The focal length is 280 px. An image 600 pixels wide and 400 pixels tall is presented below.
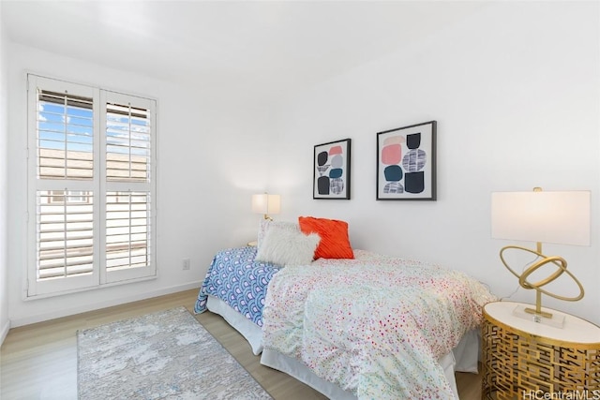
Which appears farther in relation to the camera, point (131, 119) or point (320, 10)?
point (131, 119)

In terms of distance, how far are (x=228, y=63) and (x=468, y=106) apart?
223 cm

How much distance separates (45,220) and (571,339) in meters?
3.77

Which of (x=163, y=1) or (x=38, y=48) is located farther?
(x=38, y=48)

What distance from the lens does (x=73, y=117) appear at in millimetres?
2664

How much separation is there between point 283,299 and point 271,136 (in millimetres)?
2860

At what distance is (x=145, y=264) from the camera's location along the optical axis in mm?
3109

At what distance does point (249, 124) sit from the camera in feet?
13.0

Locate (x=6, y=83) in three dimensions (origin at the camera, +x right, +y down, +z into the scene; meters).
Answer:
(-2.41, -0.95, 2.31)

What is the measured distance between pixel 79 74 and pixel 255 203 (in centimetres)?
222

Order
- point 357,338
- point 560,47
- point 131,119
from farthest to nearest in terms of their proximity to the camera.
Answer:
1. point 131,119
2. point 560,47
3. point 357,338

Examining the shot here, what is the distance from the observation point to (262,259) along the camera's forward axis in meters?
2.33

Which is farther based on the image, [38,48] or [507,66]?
[38,48]

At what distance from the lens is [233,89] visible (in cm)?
352

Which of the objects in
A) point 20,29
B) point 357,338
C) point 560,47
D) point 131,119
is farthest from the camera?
point 131,119

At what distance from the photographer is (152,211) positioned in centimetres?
314

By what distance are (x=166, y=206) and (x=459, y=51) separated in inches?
128

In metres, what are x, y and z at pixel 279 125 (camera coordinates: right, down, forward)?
(-0.29, -1.07, 4.06)

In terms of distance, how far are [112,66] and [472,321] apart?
152 inches

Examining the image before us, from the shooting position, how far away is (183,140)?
339 cm

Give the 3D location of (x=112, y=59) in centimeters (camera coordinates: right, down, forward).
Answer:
(-183, -137, 275)

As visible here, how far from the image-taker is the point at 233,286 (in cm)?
236

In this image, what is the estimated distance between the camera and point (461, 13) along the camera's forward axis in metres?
2.12
